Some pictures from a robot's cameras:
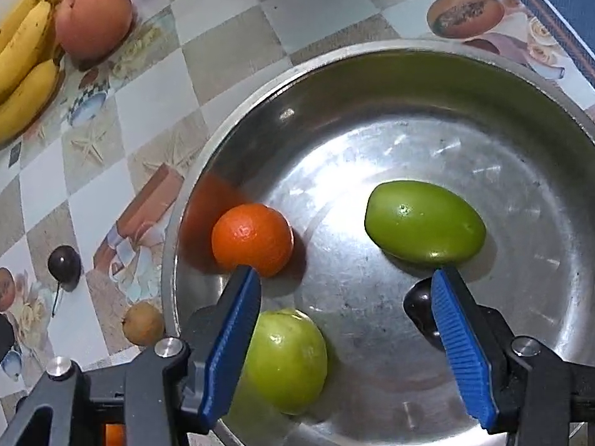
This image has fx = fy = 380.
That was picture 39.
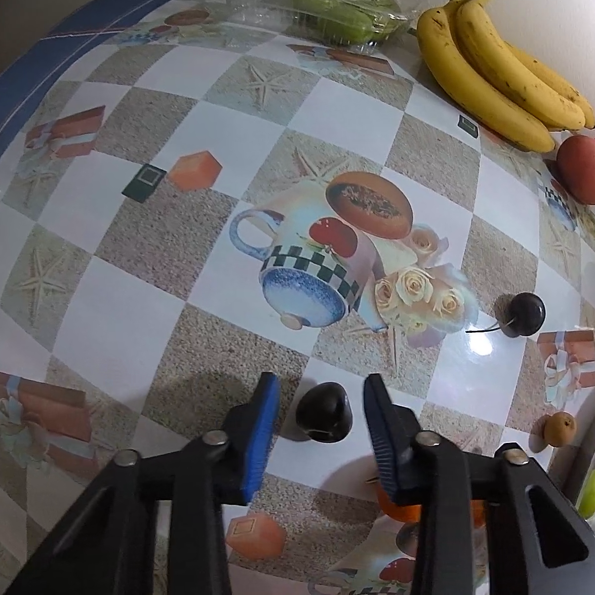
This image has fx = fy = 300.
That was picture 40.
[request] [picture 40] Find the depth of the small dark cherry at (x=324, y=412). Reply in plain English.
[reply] Depth: 11.9 centimetres.
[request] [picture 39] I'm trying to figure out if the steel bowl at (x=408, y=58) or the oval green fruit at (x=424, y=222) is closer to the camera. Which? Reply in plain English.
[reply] The oval green fruit.
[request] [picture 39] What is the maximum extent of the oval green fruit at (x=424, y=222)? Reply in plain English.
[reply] 5.6 centimetres, roughly.
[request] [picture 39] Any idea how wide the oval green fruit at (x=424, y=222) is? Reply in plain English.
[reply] That'd be about 3.8 centimetres.
